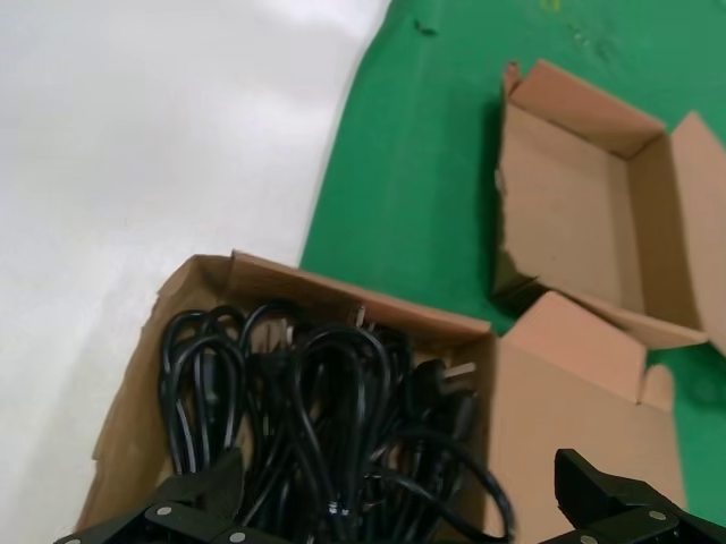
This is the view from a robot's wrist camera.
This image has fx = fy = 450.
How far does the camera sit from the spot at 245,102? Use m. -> 0.370 m
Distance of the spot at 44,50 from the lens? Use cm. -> 32.5 cm
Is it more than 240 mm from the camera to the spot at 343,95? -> yes
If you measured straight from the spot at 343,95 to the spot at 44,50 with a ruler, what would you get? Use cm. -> 23.3 cm
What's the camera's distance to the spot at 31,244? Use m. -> 0.276 m
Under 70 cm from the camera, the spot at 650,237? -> yes
